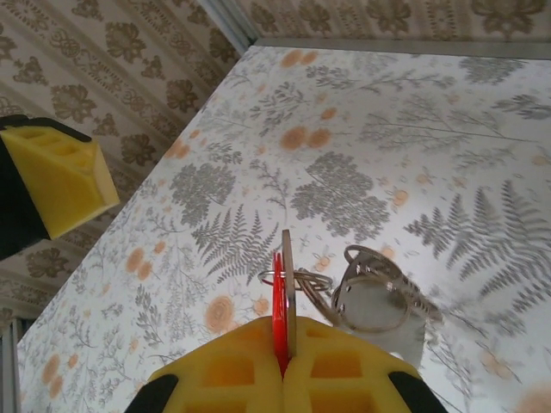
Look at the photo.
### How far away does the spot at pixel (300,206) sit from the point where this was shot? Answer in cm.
38.3 cm

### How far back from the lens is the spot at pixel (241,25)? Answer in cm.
68.1 cm

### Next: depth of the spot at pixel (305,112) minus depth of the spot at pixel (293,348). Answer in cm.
39.1 cm

